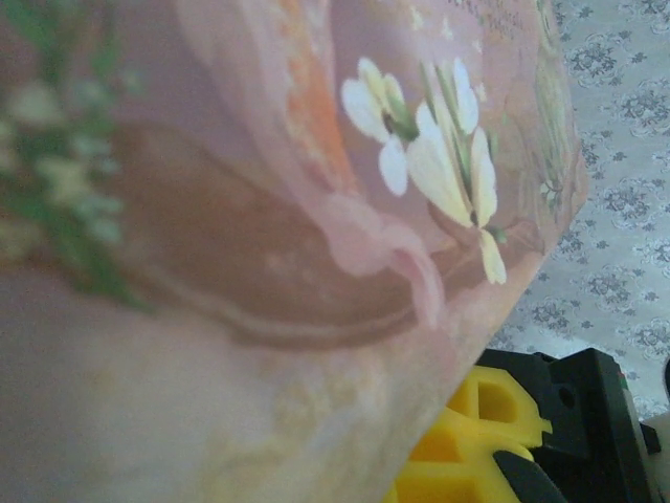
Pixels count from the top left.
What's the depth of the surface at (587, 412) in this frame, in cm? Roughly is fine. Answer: 12 centimetres.
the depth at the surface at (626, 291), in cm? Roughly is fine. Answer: 54 centimetres.
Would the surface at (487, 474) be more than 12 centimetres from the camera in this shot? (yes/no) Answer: No.
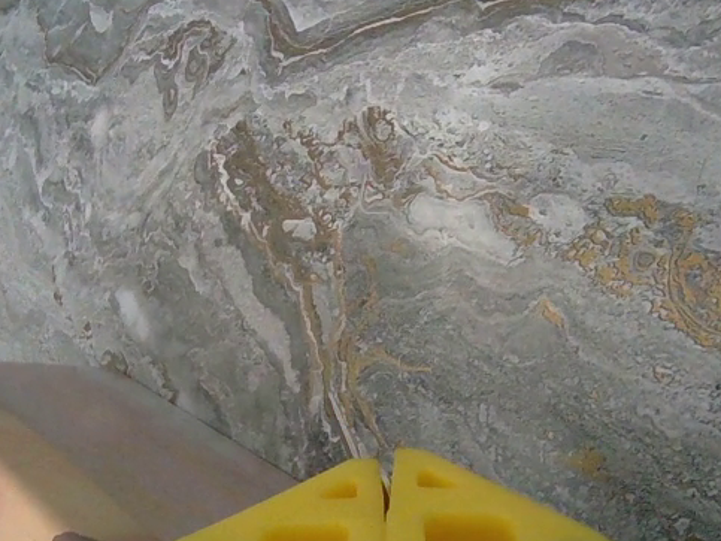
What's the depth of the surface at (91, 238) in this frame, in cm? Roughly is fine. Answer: 29 centimetres.
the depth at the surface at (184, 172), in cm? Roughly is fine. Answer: 26 centimetres.
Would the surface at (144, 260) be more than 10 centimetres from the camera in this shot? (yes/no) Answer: Yes.
